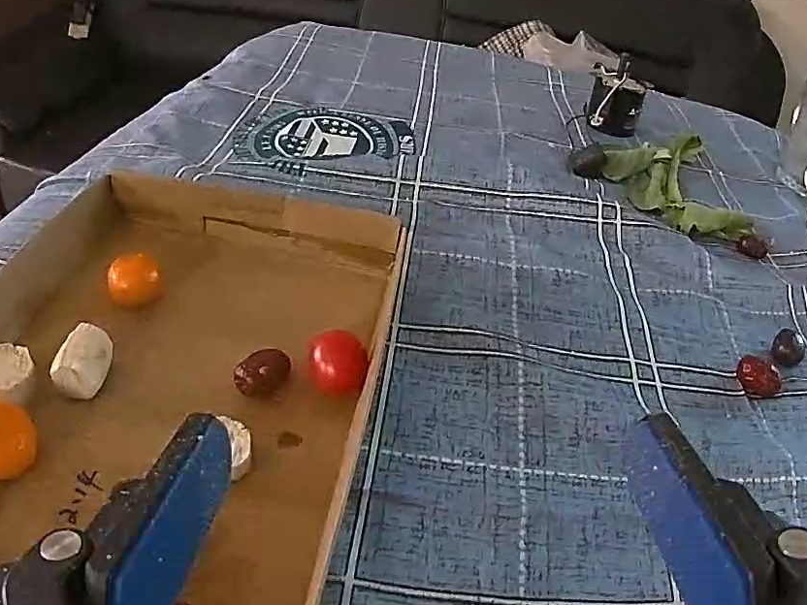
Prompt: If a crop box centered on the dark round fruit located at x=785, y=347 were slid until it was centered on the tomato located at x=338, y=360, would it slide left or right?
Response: Left

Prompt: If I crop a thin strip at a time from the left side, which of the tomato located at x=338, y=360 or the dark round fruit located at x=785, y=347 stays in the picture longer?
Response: The dark round fruit

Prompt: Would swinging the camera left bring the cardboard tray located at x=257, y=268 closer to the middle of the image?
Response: Yes

